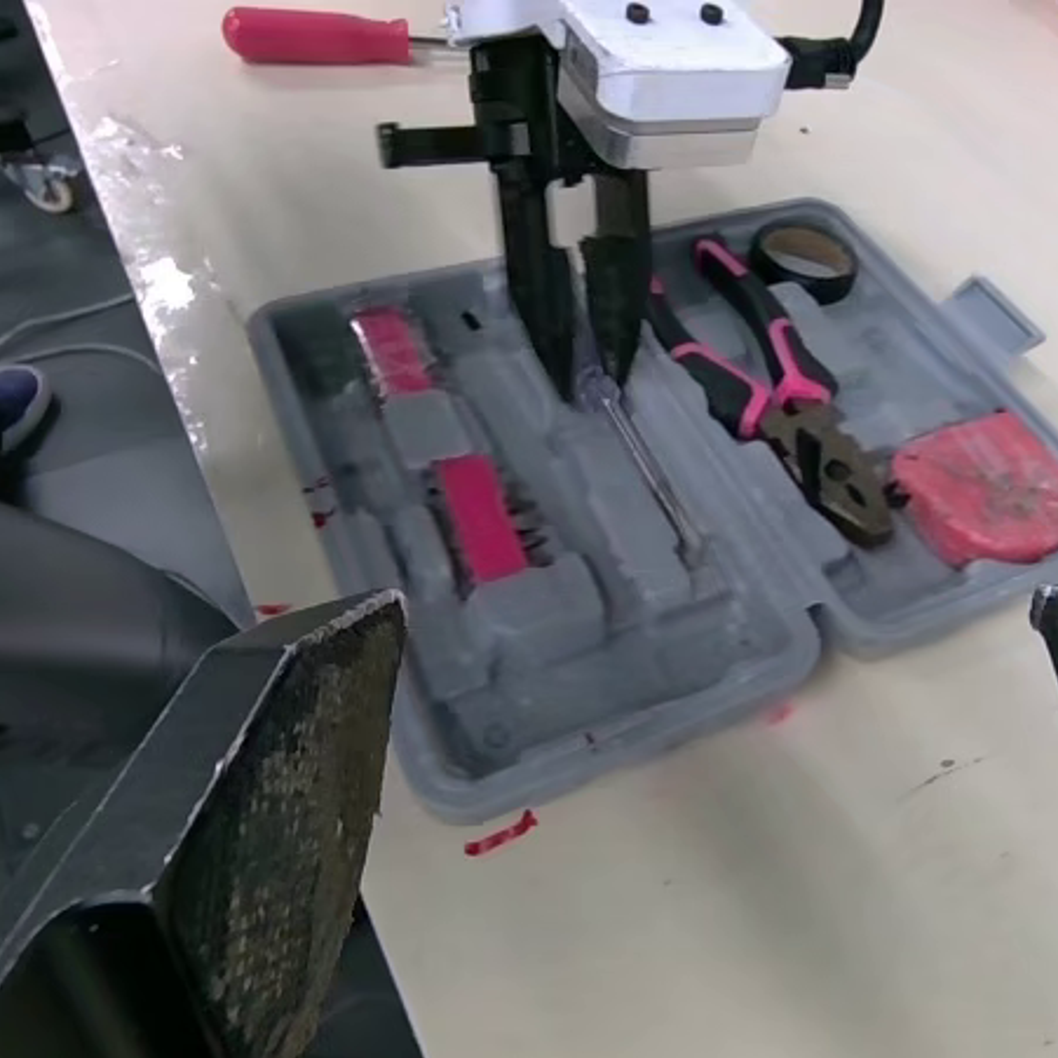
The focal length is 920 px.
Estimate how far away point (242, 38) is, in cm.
43.6
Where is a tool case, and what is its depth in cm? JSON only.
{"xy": [564, 669], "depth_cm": 26.1}
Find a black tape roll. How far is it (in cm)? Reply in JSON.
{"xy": [798, 252], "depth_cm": 36.7}
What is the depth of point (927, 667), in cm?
27.9
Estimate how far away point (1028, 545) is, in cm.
28.8
